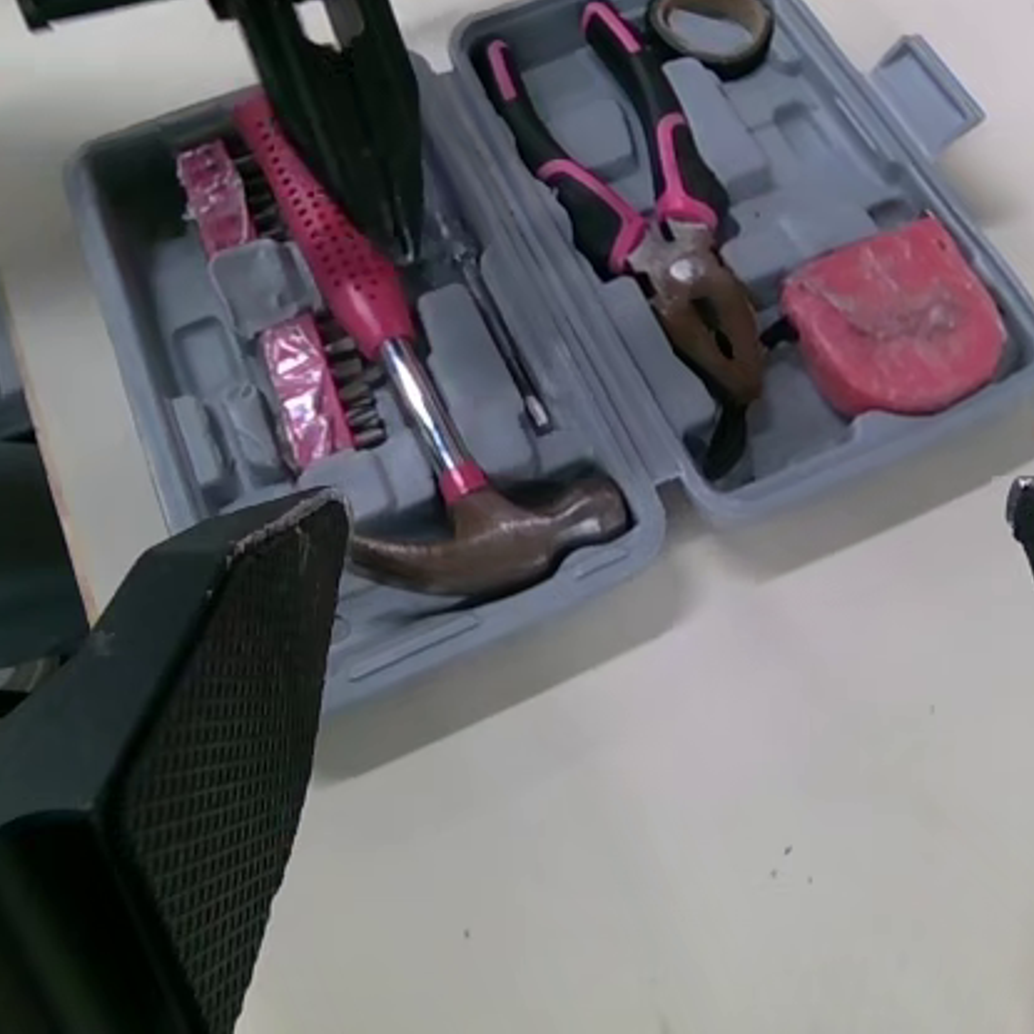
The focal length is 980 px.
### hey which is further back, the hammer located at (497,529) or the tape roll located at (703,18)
The tape roll.

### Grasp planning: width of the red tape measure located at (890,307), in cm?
Approximately 5.8 centimeters.

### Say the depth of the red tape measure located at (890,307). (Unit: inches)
Approximately 11.1 inches.

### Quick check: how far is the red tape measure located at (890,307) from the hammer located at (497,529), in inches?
Approximately 5.1 inches.

